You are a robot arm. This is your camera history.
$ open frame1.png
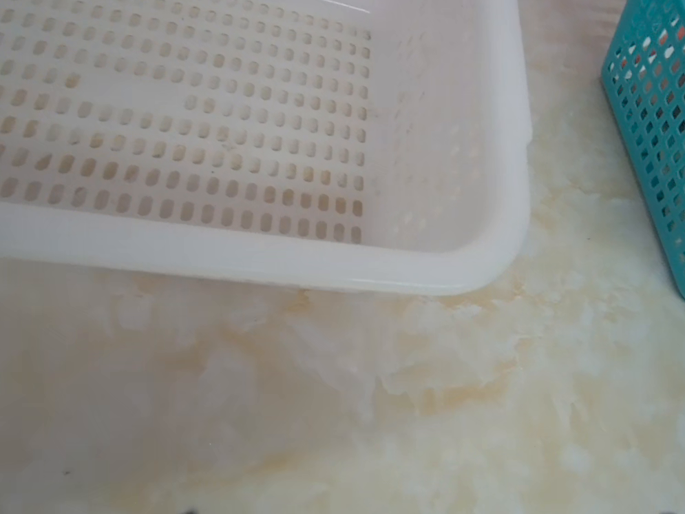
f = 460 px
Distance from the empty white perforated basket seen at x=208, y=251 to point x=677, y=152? My estimate is 0.276 m.
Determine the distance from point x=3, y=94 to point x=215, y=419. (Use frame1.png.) About 0.185 m.
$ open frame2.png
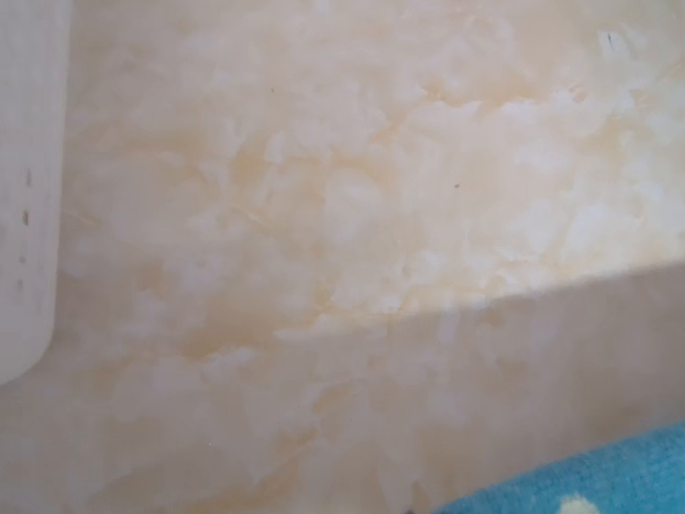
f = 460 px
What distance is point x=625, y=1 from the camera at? 0.200 m or so.
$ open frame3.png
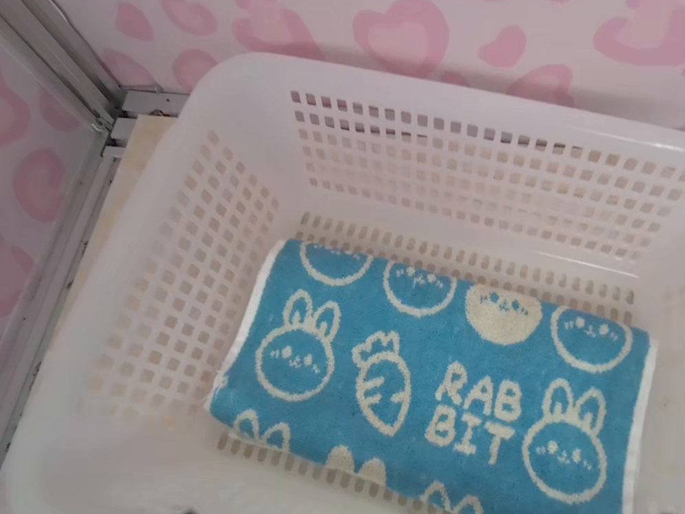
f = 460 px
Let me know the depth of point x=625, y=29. It's about 0.301 m away.
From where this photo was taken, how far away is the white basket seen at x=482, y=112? 0.262 m or so.
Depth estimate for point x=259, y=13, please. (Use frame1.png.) Depth: 0.310 m.
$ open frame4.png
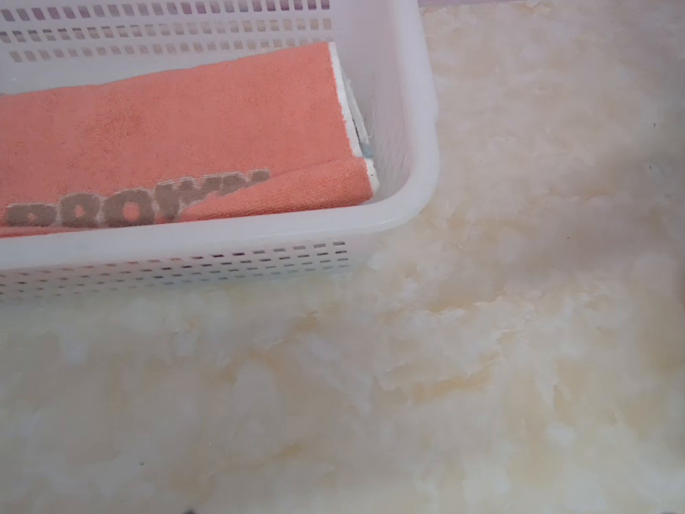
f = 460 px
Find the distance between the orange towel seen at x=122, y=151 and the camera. The depth is 0.312 m.
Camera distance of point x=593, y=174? Somewhere near 0.337 m.
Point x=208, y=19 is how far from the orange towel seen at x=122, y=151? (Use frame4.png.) The distance is about 0.128 m.
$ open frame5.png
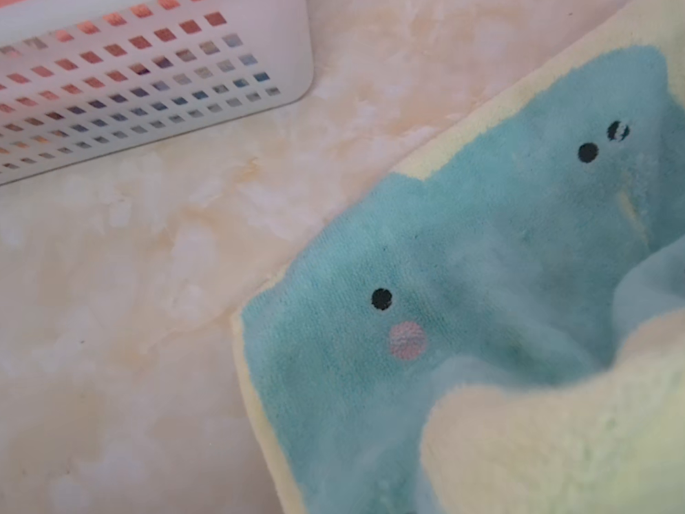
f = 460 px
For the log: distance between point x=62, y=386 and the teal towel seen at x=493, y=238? Somewhere around 0.215 m.
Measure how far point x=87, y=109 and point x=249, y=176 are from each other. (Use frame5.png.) The distance is about 0.074 m.
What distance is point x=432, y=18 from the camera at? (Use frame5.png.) Around 0.263 m.
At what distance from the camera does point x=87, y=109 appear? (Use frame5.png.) Roughly 0.241 m.
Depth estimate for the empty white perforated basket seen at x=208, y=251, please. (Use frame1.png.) Close to 0.139 m.
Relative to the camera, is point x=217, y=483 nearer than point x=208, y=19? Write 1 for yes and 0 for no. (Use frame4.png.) 1
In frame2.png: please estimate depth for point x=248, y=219 0.183 m or so.
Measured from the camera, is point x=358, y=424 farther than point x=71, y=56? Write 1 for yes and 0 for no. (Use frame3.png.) 0
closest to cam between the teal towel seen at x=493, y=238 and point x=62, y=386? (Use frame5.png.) The teal towel seen at x=493, y=238, it seems.
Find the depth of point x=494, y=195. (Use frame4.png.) Around 0.336 m.
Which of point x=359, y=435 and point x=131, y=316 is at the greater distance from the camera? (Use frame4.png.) Point x=131, y=316 sits farther back.
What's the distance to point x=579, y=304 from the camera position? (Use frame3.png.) Around 0.301 m.
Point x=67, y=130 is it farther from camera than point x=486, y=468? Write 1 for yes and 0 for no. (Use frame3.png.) 1
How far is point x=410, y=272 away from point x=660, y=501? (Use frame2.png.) Somewhere around 0.104 m.
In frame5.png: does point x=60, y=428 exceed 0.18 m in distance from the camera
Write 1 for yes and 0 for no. 1
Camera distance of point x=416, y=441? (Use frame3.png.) Somewhere near 0.274 m.
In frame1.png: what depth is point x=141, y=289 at Close to 0.240 m.
